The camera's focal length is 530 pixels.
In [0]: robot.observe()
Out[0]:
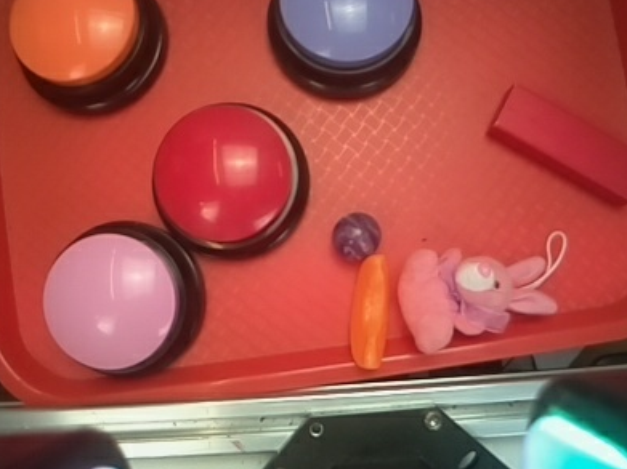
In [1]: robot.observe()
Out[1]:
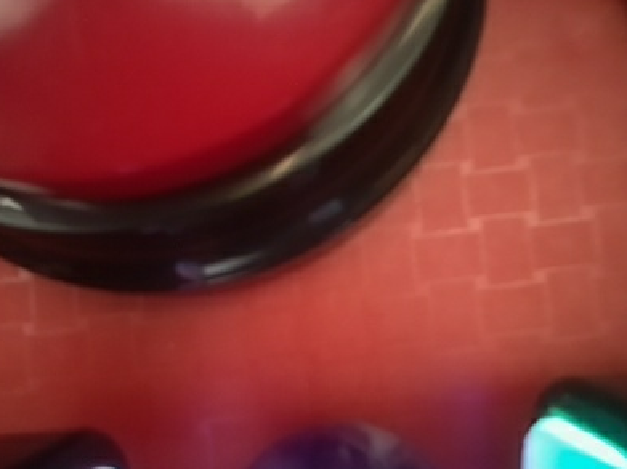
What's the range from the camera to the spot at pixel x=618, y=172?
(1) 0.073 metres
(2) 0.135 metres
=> (1)
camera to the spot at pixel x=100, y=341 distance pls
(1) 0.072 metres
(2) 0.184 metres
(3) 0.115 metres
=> (1)
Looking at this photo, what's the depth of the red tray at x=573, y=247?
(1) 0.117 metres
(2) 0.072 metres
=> (2)
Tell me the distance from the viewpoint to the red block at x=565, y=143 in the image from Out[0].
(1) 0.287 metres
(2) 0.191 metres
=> (1)
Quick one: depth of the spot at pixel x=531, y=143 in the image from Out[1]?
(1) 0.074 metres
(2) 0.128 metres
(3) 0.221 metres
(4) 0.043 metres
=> (1)
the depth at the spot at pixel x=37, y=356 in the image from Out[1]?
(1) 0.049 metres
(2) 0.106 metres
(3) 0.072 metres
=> (3)
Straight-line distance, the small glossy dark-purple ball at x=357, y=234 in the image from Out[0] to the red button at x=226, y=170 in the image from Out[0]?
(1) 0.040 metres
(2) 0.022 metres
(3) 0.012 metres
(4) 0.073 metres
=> (4)
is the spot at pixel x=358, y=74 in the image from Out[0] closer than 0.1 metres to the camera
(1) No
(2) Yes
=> (1)
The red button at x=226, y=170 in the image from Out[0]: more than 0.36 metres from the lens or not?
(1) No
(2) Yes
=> (1)
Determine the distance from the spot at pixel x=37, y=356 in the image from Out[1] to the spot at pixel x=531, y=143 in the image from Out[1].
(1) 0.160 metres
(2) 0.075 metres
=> (2)
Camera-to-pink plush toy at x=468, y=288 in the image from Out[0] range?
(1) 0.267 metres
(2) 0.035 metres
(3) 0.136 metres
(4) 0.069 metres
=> (1)
